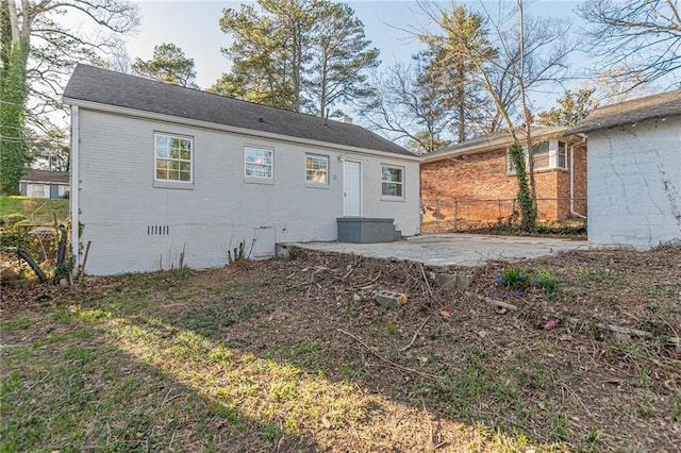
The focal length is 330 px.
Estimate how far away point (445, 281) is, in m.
4.691
